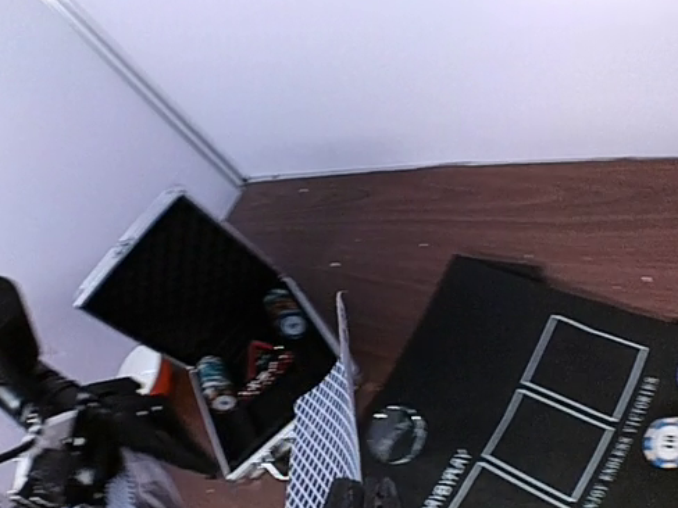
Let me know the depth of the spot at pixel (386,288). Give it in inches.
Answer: 23.1 in.
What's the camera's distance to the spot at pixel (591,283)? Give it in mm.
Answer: 427 mm.
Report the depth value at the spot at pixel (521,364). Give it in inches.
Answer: 16.4 in.
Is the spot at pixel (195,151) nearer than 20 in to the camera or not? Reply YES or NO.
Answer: NO.
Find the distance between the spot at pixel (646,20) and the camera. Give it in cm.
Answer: 34.1 cm.
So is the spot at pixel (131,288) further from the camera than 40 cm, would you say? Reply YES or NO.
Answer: YES.
